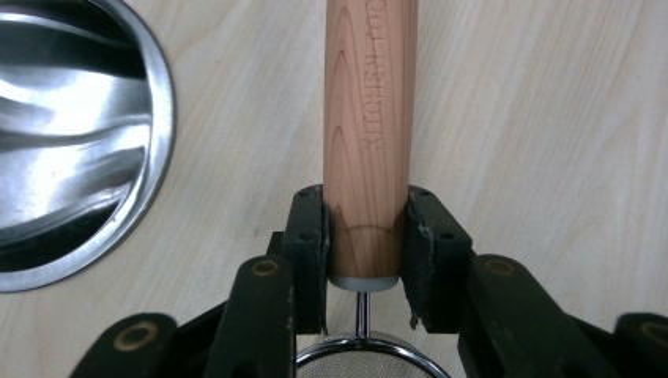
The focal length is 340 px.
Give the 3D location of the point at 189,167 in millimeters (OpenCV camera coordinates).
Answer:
(-65, -10, 153)

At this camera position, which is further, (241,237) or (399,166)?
(241,237)

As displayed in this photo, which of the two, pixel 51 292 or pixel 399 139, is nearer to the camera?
pixel 399 139

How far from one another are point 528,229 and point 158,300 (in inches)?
6.33

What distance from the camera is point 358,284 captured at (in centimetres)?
9.3

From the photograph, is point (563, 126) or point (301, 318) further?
point (563, 126)

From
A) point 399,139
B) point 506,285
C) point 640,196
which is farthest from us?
point 640,196

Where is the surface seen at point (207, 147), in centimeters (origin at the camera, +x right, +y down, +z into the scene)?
(-5.7, -1.9, 15.4)

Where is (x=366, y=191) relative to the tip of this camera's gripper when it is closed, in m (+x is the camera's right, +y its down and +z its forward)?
(-0.001, -0.007, -0.023)

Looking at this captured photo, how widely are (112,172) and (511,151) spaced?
0.18 metres

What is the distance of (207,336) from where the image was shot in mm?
66

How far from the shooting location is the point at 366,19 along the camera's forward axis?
0.283 ft

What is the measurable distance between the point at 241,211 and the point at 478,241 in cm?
10.2

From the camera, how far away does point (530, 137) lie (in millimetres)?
146

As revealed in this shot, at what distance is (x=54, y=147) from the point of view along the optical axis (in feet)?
0.51

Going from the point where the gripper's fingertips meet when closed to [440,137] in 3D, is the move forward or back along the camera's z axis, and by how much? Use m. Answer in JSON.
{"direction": "forward", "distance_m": 0.035}

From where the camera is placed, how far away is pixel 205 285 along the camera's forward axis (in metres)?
0.15

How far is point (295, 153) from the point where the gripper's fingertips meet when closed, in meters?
0.05

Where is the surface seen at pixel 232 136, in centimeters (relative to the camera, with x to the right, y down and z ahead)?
(-4.6, -2.4, 15.3)

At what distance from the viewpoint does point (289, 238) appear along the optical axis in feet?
0.25

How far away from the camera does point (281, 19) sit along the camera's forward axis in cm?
15.7

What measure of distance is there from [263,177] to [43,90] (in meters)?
0.11

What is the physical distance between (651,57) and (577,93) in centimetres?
3.5

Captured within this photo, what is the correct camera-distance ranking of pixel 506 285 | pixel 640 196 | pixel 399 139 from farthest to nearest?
pixel 640 196
pixel 399 139
pixel 506 285

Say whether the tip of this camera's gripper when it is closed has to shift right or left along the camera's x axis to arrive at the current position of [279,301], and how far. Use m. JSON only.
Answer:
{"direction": "left", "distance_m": 0.019}

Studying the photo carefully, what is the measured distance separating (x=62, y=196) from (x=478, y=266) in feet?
0.57

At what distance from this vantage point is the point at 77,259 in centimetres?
15.0
